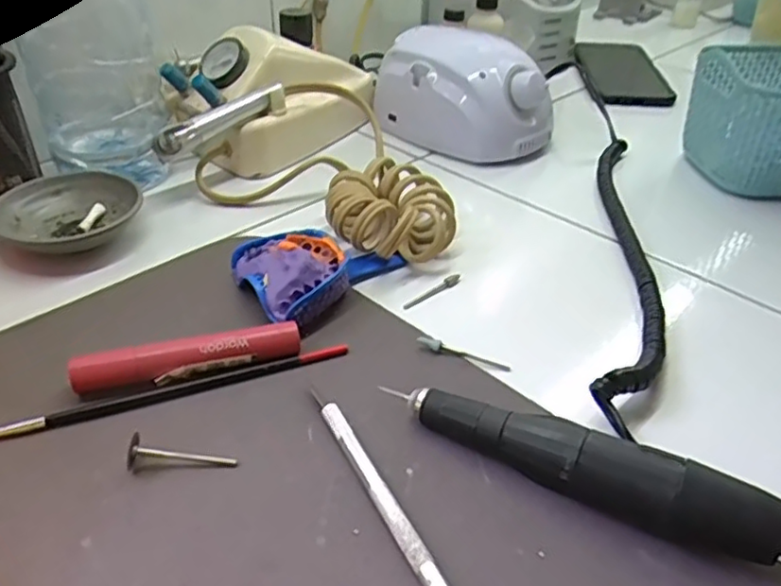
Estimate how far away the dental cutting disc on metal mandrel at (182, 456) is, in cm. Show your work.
Edges: (126, 462), (237, 459)
True size: about 4.7 cm
Size in pixels = sqrt((237 - 126)^2 + (462 - 459)^2) = 111 px
Focal length: about 640 px
Distance from the camera = focal length * true size / size in pixels = 640 * 4.7 / 111 = 27.1 cm
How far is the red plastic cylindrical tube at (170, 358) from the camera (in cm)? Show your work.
Edges: (68, 377), (299, 334)
True size: about 11.4 cm
Size in pixels = sqrt((299 - 68)^2 + (377 - 334)^2) = 235 px
Distance from the camera = focal length * true size / size in pixels = 640 * 11.4 / 235 = 31.0 cm
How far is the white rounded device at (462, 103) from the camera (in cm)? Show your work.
Edges: (374, 94), (550, 95)
True size: about 15.0 cm
Size in pixels = sqrt((550 - 374)^2 + (95 - 94)^2) = 176 px
Distance from the camera = focal length * true size / size in pixels = 640 * 15.0 / 176 = 54.5 cm
